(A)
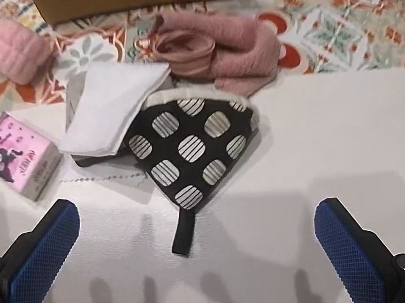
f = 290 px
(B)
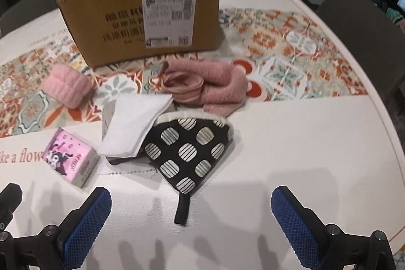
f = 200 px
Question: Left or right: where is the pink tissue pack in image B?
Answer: left

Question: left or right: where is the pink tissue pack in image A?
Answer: left

